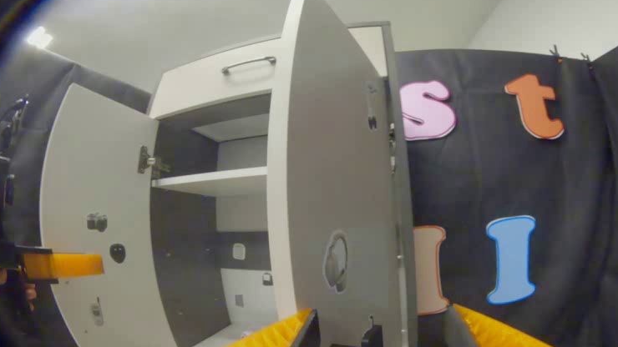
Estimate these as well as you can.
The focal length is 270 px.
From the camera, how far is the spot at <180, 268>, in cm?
Around 55.4 centimetres
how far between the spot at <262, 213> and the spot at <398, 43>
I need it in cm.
Around 197.0 centimetres
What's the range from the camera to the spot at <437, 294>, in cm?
Around 56.7 centimetres
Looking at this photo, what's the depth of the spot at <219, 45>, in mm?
Around 1830 millimetres
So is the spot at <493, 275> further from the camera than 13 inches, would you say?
Yes
